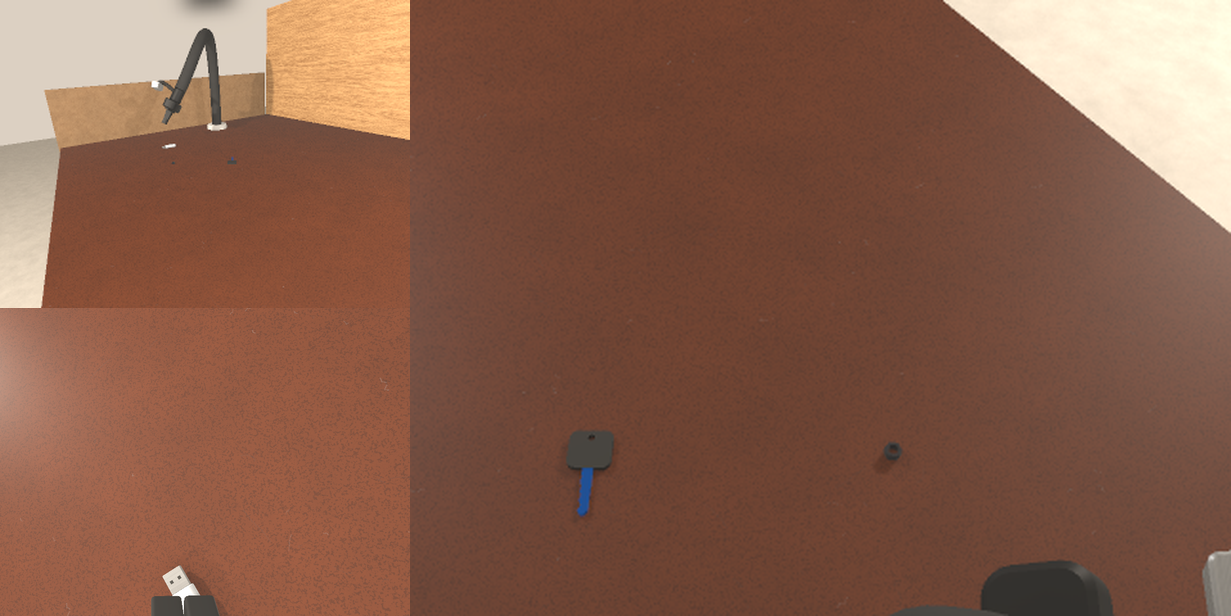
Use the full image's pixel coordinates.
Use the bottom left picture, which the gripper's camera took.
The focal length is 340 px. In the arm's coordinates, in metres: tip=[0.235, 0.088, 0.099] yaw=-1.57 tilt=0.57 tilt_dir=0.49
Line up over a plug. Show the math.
Plug: pixel (179, 584)
Where the gripper would land: (214, 588)
Error right in the picture ≈ -0.019 m
Error up in the picture ≈ 0.003 m
Picture right, in the arm's axes = (cos(yaw), sin(yaw)) = (cos(-1.57), sin(-1.57)) = (0.001, -1.000)
Picture up, in the arm's axes = (-sin(yaw), cos(yaw)) = (1.000, 0.001)
Move = error right * picture right + error up * picture up = -0.019 * (0.001, -1.000) + 0.003 * (1.000, 0.001) = (0.003, 0.019) m
New position = tip + move = (0.235, 0.088) + (0.003, 0.019) = (0.238, 0.107) m
Distance to move = sqrt(0.003^2 + 0.019^2) = 0.019 m
Lined up to begin with (within 0.02 m)? 0.019 < 0.02, so yes
